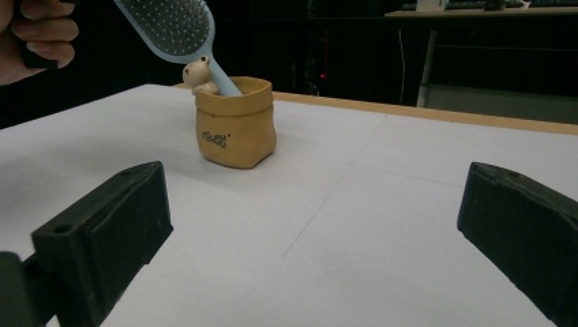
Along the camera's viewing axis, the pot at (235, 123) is 27.6 centimeters out.
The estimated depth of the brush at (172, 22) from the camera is 27.4 centimeters.
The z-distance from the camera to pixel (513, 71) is 135.3 centimeters.
